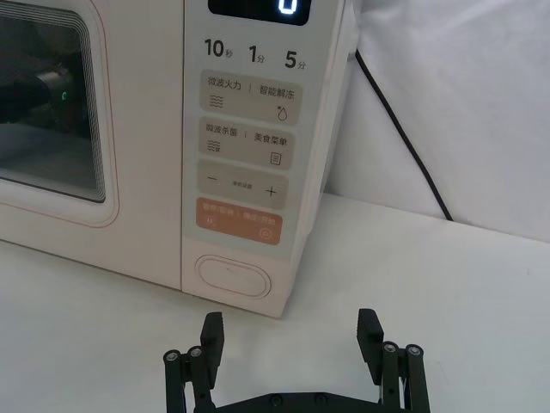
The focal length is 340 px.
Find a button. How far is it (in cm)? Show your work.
Location: (222, 273)
Opposite edges: (196, 266), (270, 286)
Size in the image = sqrt((270 - 196)^2 + (286 - 266)^2) = 77 px
Physical size: about 5.6 cm
Distance from the camera = focal length * physical size / size in the image = 340 * 5.6 / 77 = 24.7 cm
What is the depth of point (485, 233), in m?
0.465
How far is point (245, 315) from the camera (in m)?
0.270
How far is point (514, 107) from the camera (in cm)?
39.8
